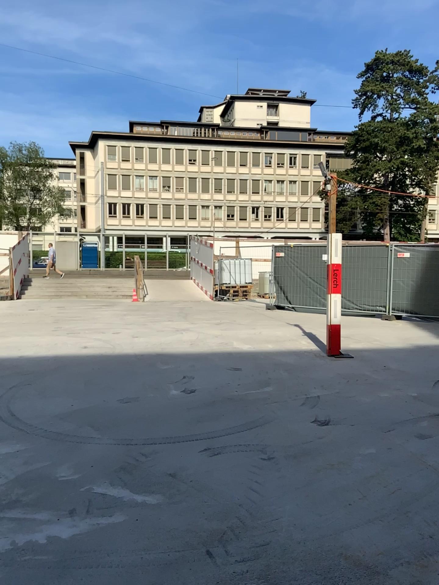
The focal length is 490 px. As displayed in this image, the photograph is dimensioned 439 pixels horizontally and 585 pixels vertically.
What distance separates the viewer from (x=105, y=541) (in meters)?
2.70

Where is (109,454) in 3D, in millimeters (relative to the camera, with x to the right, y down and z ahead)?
(-868, 1346, 3875)

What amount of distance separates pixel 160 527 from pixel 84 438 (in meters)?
1.55

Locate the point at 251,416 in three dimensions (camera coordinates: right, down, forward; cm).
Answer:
(32, 128, 477)

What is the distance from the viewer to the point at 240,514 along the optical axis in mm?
3016

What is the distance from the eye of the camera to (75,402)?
16.3 feet

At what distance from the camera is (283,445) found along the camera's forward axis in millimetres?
4105

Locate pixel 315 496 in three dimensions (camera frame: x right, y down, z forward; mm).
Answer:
(647, 1402, 3244)

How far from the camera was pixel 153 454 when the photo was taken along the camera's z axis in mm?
3889

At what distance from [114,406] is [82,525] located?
2.04 metres

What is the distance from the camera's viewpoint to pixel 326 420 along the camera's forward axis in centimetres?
468

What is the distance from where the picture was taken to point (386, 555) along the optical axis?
2607 millimetres

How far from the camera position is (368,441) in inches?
165

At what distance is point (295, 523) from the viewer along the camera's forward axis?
2910mm
